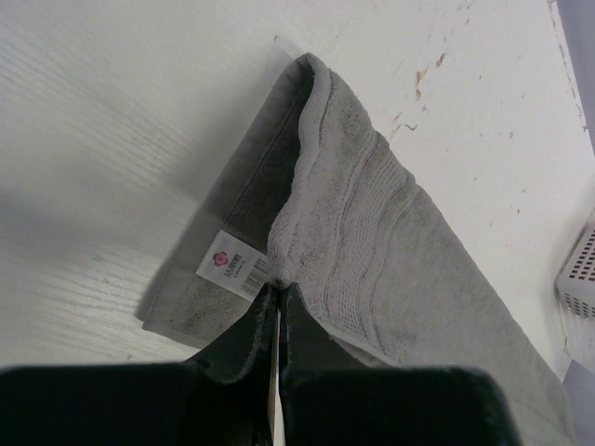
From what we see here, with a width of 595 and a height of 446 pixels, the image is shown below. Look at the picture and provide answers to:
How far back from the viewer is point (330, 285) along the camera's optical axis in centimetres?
25.1

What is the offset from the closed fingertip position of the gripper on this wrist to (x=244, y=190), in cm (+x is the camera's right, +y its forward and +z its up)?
(-2.8, 7.5, 4.7)

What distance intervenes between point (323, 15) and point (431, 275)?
0.786ft

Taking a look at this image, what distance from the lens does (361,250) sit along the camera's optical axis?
0.898 feet

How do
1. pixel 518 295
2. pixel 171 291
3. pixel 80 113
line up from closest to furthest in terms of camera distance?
pixel 80 113
pixel 171 291
pixel 518 295

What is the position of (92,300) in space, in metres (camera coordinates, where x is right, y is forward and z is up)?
(-0.108, 0.184, -0.038)

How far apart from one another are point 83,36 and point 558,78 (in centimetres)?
53.0

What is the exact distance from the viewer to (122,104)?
0.573ft

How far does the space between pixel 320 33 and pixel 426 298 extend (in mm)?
246

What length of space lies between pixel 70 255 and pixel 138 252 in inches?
1.24

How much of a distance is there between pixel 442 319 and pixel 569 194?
1.225ft

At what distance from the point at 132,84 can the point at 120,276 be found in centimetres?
9.8

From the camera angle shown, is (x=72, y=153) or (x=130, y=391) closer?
(x=130, y=391)

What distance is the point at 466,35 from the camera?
327 mm

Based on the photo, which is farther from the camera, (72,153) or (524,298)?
(524,298)

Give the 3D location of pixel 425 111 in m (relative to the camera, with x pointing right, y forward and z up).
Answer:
(0.105, 0.312, 0.100)

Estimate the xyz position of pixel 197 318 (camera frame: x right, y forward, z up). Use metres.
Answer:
(-0.065, 0.221, -0.056)

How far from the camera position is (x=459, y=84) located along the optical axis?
1.098 ft

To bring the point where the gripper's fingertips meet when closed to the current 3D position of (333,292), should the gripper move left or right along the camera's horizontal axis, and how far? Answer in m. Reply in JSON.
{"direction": "right", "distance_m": 0.029}

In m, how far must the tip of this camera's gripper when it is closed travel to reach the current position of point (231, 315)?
0.10

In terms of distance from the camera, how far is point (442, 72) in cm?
31.6

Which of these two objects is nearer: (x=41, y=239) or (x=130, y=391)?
(x=130, y=391)

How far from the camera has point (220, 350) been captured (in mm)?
79

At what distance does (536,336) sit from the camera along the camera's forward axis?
609 mm

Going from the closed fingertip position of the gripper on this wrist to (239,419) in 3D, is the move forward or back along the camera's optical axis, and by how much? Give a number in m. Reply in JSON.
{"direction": "back", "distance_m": 0.096}

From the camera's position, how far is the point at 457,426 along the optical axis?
0.098 feet

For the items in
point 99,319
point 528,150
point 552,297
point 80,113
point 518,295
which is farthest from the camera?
point 552,297
